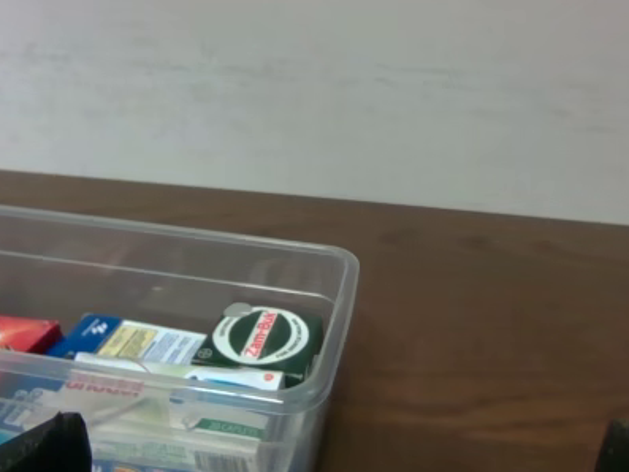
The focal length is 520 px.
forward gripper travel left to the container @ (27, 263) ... 9.9 inches
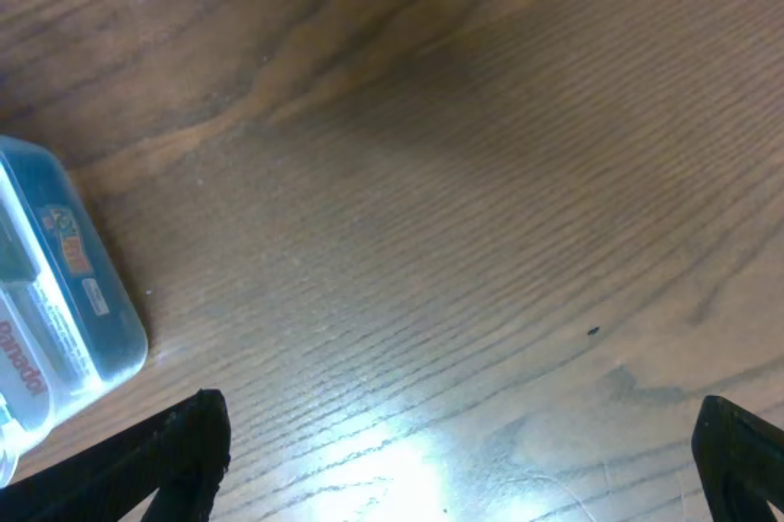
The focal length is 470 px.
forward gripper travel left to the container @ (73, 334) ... 3.2 inches
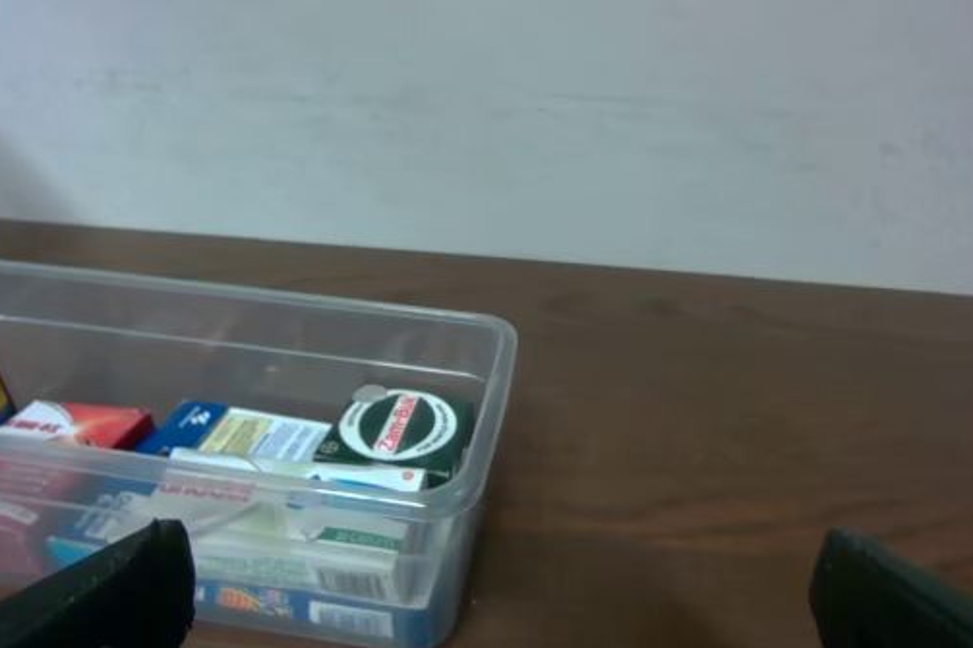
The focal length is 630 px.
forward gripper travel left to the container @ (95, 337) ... 9.8 inches
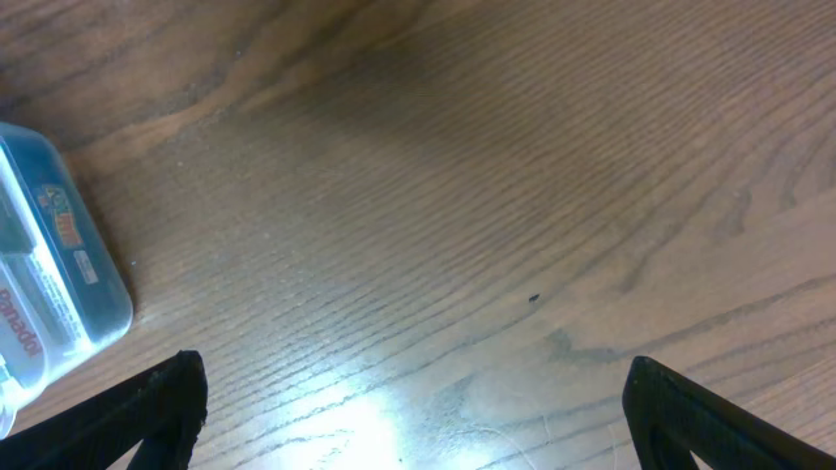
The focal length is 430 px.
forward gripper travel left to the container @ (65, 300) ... 3.2 inches
